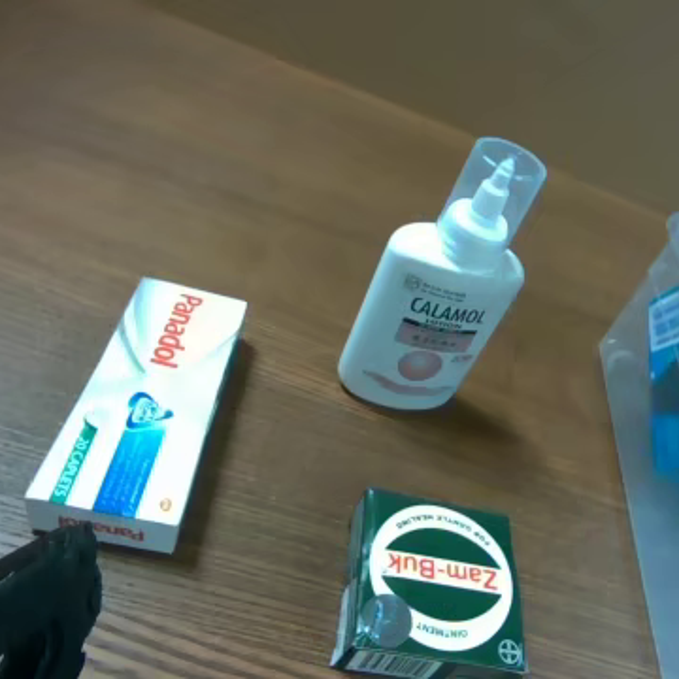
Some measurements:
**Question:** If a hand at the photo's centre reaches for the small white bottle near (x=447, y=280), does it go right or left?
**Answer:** right

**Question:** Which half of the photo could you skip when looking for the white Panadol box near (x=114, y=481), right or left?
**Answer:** right

